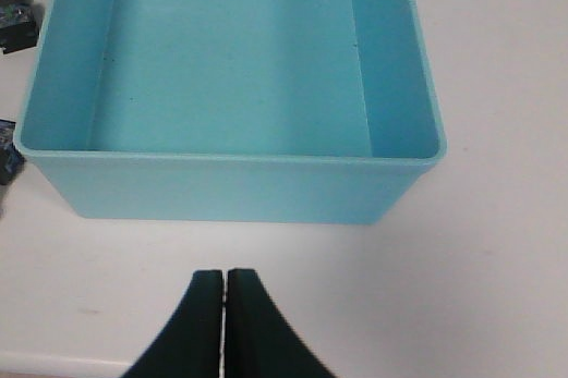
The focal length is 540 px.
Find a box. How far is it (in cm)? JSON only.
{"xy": [237, 158], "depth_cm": 29.1}
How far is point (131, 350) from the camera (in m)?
0.338
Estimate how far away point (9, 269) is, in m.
0.362
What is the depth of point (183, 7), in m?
0.479
